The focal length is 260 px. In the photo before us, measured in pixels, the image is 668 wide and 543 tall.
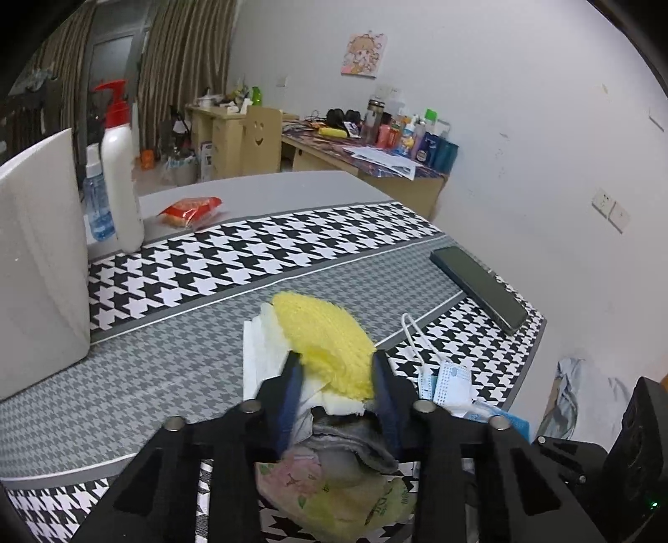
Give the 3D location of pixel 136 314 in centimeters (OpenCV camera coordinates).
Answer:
(-17.8, 2.1, 17.8)

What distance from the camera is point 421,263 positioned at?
0.34 meters

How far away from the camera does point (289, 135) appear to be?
83.8 cm

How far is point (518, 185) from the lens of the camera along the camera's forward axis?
761mm

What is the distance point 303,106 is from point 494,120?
1.34 metres

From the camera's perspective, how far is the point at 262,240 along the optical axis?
0.962 ft

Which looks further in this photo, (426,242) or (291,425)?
(426,242)

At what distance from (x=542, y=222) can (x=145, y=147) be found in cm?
391.4

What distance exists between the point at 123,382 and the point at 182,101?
3.72 m

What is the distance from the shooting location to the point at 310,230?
334mm

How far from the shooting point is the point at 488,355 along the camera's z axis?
9.27 inches

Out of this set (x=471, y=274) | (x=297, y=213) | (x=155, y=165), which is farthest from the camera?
(x=155, y=165)

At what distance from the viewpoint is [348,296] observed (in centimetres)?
25.6

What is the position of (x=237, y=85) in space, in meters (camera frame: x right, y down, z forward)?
(-1.148, -2.400, 2.131)

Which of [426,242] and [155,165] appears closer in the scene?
[426,242]

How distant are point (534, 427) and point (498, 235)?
0.95 metres

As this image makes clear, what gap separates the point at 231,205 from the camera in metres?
0.34

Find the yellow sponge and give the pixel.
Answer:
(323, 336)
